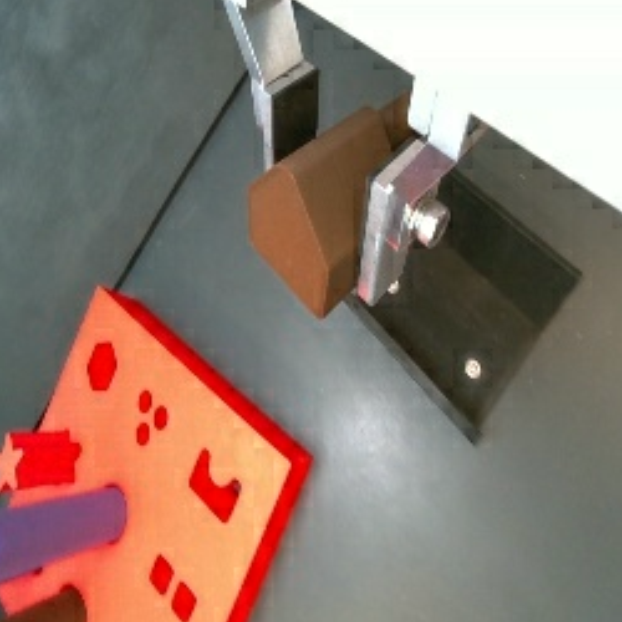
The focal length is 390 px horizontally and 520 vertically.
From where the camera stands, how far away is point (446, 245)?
30.4cm

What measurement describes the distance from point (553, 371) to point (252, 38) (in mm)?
260

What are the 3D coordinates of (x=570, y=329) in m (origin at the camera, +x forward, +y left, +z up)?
(0.273, -0.183, -0.010)

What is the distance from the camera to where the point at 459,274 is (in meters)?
0.298

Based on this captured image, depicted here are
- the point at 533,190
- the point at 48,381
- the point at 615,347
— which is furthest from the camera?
the point at 48,381

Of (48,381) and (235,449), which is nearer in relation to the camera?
(235,449)

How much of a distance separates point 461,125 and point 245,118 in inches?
13.22

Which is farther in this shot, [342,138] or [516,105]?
[342,138]

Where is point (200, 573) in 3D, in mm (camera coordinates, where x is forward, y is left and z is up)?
(286, 82, -146)

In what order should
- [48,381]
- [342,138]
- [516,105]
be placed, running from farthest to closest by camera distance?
[48,381]
[342,138]
[516,105]

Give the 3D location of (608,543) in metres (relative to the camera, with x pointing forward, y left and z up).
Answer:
(0.249, -0.190, -0.111)

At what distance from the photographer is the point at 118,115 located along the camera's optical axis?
0.371 meters

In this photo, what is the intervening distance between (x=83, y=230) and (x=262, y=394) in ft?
0.739

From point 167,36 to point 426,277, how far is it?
293mm

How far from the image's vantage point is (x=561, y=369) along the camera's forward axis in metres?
0.272

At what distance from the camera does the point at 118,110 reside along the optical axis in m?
0.370

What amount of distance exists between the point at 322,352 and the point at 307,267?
8.18 inches

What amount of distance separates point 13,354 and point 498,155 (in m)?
0.485

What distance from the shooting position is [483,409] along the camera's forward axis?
0.279 m

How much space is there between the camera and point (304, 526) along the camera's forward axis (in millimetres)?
316

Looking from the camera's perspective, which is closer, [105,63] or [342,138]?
[342,138]

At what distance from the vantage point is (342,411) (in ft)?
1.048

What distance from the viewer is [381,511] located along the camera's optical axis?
298mm
